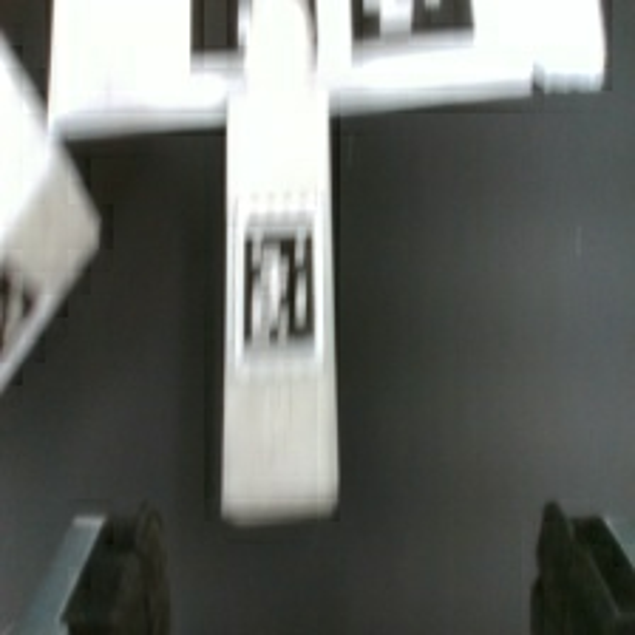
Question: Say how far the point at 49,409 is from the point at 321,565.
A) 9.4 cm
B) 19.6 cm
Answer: A)

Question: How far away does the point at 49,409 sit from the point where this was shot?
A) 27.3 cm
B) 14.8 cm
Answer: B)

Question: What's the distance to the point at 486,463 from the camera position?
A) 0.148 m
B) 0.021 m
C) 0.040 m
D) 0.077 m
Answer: A)

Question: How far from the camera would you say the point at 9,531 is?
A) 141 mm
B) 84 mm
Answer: A)

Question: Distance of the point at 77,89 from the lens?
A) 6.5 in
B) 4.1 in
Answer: A)

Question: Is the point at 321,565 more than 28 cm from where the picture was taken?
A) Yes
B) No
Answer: B)

